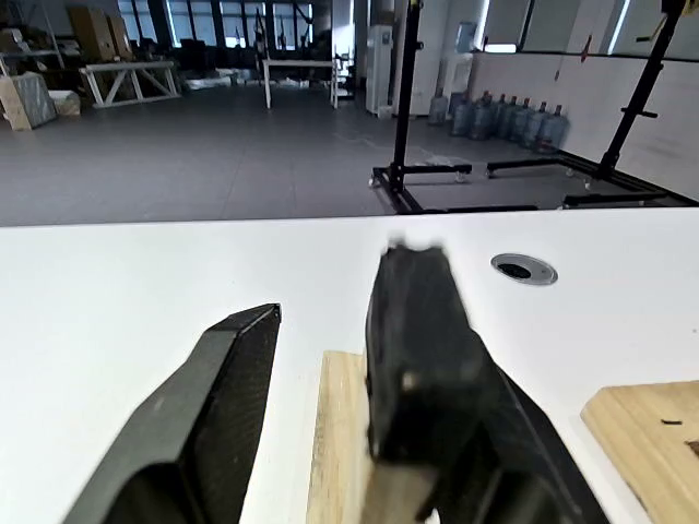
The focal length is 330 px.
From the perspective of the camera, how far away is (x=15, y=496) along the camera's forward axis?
0.151 metres

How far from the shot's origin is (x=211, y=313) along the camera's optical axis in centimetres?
25.9

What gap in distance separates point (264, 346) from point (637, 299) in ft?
1.100

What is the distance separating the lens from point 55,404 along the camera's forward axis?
0.192m

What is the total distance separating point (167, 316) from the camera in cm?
25.6

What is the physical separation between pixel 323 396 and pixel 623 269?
1.058 ft

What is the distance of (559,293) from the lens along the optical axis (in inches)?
11.43

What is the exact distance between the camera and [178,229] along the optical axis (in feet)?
1.221

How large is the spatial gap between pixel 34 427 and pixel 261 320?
0.631 ft

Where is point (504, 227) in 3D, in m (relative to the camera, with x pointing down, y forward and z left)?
(-0.069, 0.394, -0.184)

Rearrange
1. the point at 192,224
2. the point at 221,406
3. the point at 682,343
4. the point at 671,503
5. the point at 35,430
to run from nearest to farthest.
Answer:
the point at 221,406
the point at 671,503
the point at 35,430
the point at 682,343
the point at 192,224

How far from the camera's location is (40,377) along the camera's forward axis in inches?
8.14

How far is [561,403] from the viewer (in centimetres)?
20.0

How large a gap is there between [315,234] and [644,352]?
0.301 meters

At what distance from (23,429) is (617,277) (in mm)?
459

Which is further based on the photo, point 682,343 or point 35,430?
point 682,343

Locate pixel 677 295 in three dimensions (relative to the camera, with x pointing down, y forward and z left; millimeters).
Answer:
(8, 291, -290)

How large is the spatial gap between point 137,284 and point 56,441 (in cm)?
14.5

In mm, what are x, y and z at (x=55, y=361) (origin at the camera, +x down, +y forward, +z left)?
(50, 218, 194)

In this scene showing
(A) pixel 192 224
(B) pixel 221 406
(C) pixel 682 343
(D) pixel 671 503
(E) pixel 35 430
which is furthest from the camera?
(A) pixel 192 224

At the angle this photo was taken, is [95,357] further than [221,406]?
Yes

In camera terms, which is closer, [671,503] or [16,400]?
[671,503]

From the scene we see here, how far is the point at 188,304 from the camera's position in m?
0.269
